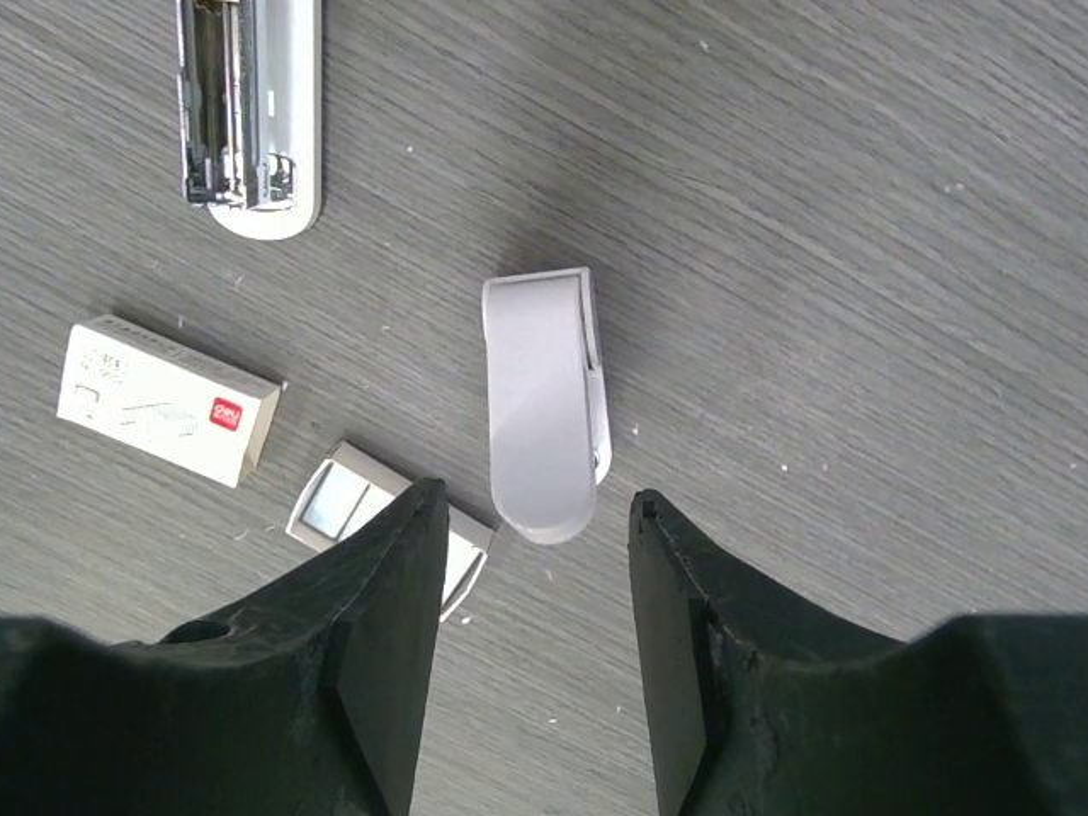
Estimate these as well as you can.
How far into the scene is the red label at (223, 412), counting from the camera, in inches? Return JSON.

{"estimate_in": 8.0}

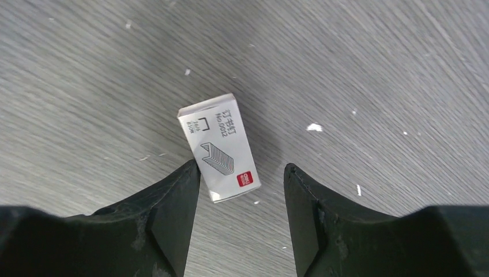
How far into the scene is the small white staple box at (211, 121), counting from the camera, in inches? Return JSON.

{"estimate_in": 4.9}

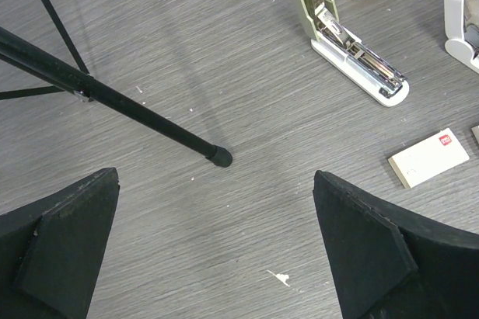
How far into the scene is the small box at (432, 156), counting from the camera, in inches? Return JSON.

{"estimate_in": 11.3}

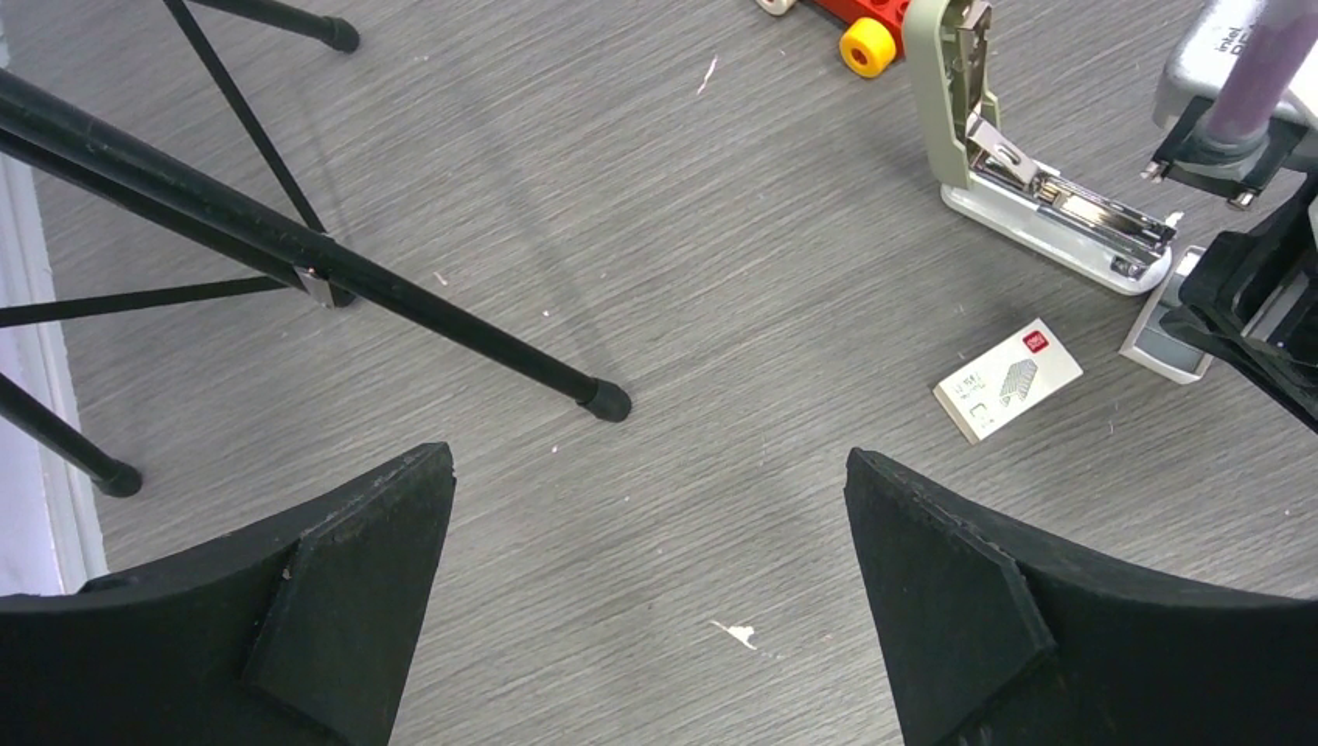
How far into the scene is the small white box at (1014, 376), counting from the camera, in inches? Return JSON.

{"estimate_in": 11.7}

